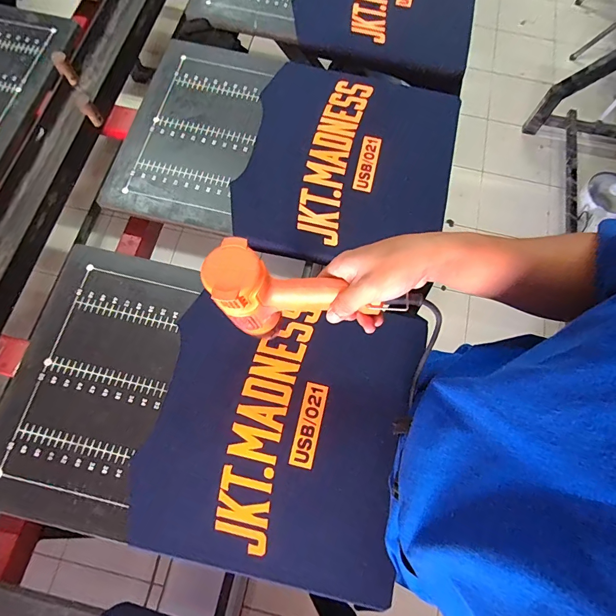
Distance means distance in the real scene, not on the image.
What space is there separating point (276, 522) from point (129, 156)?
66.9cm

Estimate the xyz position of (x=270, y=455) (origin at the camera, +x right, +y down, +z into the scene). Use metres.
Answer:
(-0.055, 0.214, 0.548)

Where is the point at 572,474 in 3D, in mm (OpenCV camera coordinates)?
(166, 105, 239)

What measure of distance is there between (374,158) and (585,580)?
2.185 ft

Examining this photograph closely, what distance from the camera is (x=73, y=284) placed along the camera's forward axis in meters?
0.616

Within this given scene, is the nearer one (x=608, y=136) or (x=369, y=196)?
(x=369, y=196)

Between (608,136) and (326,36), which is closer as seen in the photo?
(326,36)

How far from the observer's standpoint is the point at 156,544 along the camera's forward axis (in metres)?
0.510

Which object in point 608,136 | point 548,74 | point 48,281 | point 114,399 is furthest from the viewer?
point 548,74

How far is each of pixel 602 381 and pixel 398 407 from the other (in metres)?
0.352

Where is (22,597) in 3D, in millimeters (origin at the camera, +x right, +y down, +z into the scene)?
(-365, 370, 484)

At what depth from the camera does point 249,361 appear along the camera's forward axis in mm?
585

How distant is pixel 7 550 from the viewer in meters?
0.533

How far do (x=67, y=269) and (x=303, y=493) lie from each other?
0.515 metres

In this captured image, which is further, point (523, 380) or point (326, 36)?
point (326, 36)

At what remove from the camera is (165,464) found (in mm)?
538

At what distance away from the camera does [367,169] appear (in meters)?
0.708

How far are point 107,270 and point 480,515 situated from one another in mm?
618

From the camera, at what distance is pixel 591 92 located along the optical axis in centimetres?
215.4

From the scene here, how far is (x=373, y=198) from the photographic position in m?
0.693

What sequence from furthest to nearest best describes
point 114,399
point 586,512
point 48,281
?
point 48,281 → point 114,399 → point 586,512

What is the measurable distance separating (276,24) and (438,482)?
3.033ft

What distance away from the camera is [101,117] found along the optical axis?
0.702 m
